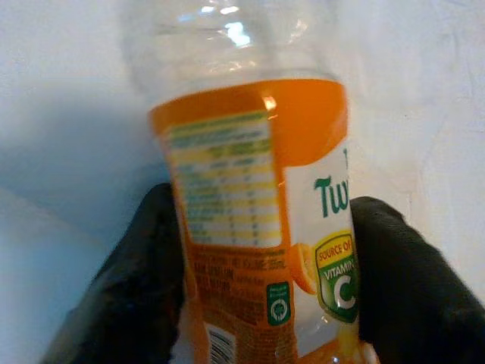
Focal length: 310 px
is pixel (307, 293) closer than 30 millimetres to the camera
No.

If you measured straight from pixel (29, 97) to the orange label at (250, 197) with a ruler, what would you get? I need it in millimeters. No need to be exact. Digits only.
65

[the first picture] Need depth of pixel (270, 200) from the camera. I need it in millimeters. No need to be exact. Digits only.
61

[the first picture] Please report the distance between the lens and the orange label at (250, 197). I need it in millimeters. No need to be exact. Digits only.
61

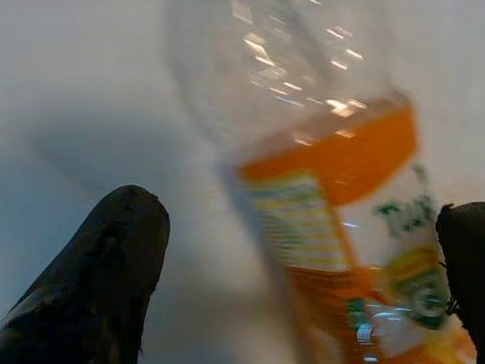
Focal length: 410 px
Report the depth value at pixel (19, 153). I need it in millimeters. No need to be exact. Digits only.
114

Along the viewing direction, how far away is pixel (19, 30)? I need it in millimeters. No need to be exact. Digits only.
114

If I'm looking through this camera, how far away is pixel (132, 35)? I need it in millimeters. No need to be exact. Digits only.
123

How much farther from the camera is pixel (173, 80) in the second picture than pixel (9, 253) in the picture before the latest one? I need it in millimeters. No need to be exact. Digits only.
50

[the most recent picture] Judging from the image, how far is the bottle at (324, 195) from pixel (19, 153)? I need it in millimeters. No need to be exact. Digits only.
83

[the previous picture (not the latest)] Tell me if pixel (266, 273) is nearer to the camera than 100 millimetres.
Yes.

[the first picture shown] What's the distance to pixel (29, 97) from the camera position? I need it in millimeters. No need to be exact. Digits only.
79

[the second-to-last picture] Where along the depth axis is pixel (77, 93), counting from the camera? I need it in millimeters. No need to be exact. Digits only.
83

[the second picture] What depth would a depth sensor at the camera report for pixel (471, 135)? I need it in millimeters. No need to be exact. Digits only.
171

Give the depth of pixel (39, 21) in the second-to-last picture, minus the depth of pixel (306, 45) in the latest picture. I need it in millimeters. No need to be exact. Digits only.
-53

